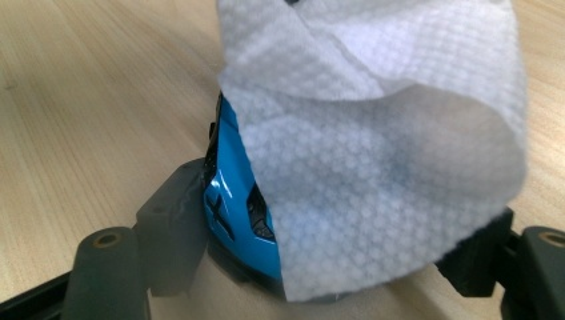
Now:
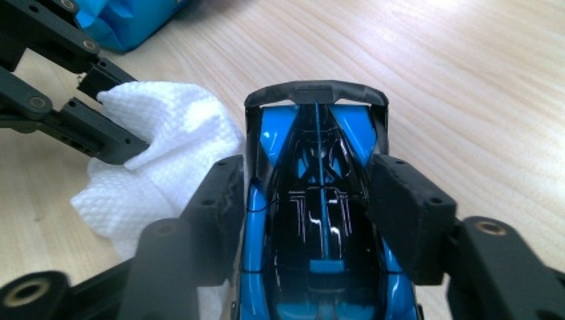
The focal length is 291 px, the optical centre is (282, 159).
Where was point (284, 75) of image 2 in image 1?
out of view
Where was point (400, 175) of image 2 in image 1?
on the gripper
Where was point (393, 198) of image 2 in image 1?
on the gripper
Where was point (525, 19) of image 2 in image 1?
out of view
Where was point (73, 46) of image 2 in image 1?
out of view
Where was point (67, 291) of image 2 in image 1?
on the gripper
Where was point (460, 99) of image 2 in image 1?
out of view
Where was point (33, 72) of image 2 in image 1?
out of view
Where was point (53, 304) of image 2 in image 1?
on the gripper
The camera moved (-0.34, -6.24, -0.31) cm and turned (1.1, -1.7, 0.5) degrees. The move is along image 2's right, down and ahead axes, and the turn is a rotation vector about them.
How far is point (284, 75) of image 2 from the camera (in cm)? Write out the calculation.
Same point in image 1: out of view, so can't triangulate
Depth by eye: about 19.4 cm
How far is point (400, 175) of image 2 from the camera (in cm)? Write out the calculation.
Same point in image 1: it moves with the camera, so can't triangulate
Depth by eye: about 7.8 cm
